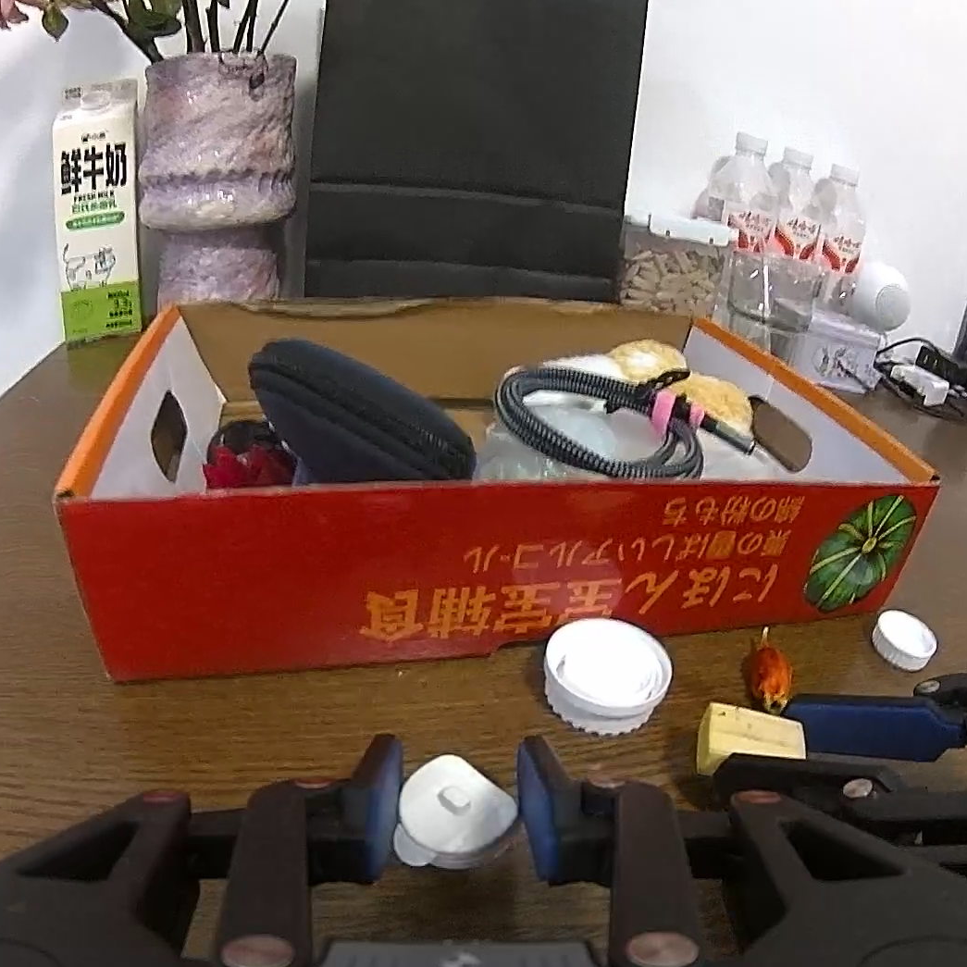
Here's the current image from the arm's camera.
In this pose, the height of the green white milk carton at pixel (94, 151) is 21.7 centimetres.
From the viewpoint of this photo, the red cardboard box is 18.6 centimetres away.
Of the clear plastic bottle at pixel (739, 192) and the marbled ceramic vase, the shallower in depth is the marbled ceramic vase.
